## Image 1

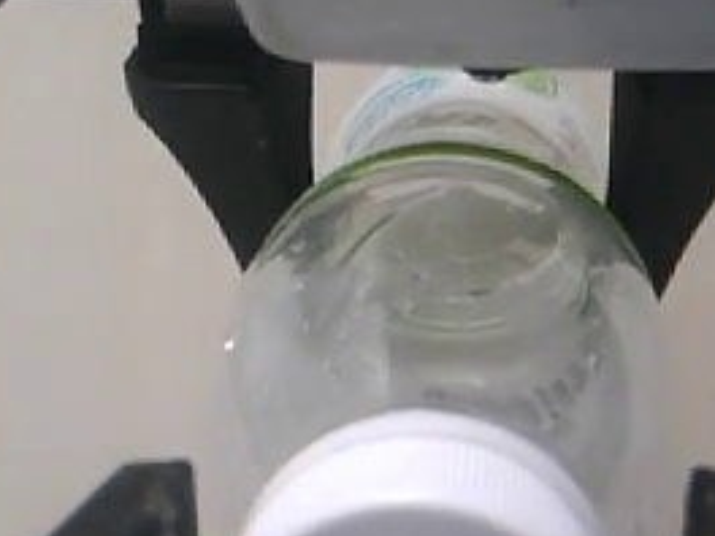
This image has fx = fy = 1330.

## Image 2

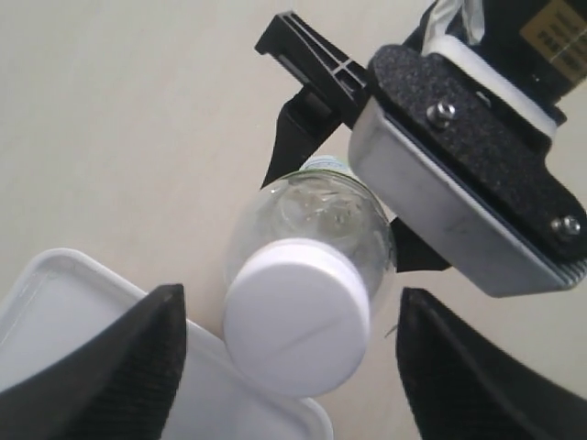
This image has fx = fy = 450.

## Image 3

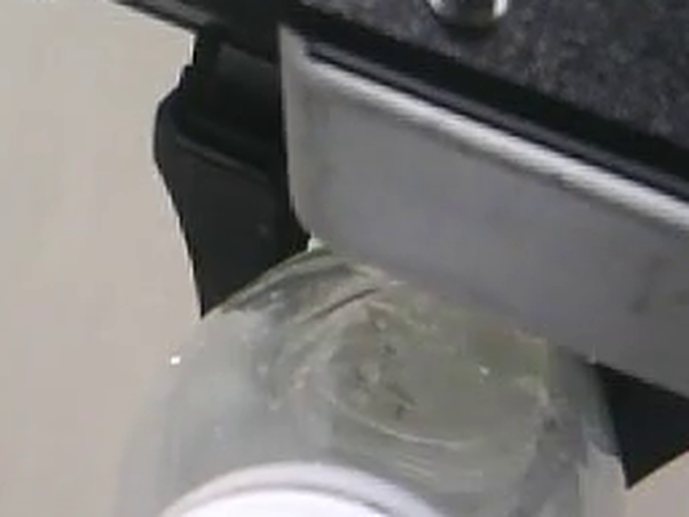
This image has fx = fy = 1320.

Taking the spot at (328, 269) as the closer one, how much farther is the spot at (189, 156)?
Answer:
3.2cm
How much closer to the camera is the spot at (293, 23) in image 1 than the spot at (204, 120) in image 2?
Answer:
22.9cm
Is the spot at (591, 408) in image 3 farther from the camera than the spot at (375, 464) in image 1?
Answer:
yes
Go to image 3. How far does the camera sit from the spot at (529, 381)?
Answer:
16.8cm
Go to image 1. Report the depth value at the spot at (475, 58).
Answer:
13.6cm
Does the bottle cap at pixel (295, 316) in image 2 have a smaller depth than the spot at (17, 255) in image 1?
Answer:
yes
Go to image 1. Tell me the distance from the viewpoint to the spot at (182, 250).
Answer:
38.8cm
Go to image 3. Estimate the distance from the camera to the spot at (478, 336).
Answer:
16.7cm
